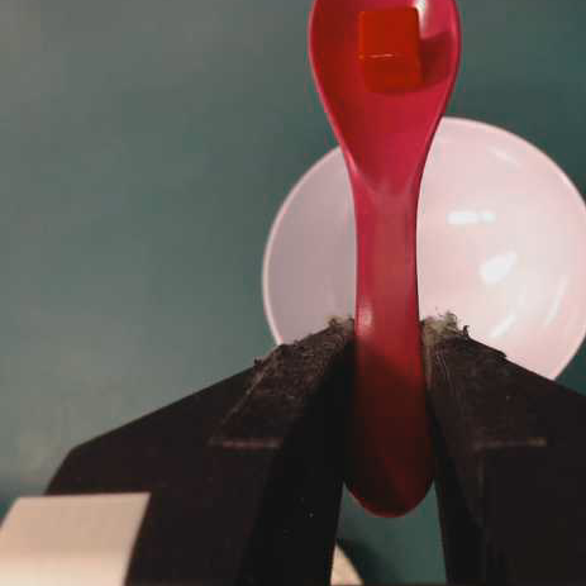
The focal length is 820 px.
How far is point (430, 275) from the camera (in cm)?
44.3
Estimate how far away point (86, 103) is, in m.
0.536
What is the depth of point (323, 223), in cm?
41.9
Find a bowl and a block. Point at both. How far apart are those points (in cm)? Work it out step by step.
Bowl: at (530, 263), depth: about 42.3 cm
Block: at (389, 47), depth: about 16.8 cm
Gap in the image plane: about 7.6 cm
Depth gap = 42.3 - 16.8 = 25.5 cm
Distance = sqrt(gap in the image plane^2 + depth gap^2) = sqrt(7.6^2 + 25.5^2) = 26.6 cm
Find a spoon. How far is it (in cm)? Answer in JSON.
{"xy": [386, 181], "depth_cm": 16.8}
